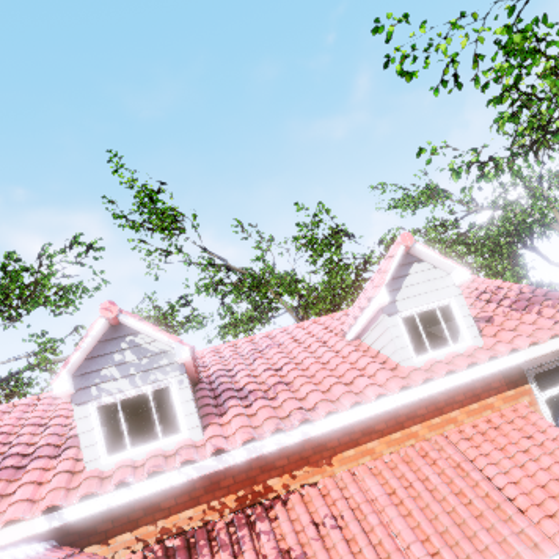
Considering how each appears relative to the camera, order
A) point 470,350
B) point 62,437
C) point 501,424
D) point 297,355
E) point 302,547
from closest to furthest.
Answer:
point 302,547 → point 501,424 → point 470,350 → point 62,437 → point 297,355

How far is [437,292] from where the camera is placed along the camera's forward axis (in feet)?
34.8

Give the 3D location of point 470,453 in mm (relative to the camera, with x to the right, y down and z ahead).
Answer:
(3573, 3271, 8732)

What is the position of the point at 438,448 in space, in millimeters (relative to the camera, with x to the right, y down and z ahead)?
(3098, 3298, 9136)

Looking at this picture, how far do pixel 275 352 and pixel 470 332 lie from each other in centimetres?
481

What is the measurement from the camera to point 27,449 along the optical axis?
34.1ft

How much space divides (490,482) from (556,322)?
13.8 ft

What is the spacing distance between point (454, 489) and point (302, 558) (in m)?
2.83

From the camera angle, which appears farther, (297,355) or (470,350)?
(297,355)

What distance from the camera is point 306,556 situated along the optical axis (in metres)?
7.50

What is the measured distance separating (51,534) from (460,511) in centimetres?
656

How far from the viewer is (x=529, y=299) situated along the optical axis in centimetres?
1244

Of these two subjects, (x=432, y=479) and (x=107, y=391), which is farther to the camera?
(x=107, y=391)

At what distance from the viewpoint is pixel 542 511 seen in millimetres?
7163

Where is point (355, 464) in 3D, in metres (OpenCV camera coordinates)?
(1.46, 3.50, 9.06)

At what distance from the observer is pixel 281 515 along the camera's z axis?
27.2ft

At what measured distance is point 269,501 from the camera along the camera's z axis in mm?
8688

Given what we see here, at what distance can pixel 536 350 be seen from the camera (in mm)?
9609

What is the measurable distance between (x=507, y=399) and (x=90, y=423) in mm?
8004

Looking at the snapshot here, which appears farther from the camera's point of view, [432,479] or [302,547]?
[432,479]

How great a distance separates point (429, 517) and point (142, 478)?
183 inches

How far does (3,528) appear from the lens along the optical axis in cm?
781

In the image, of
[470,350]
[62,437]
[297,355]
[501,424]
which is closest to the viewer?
[501,424]
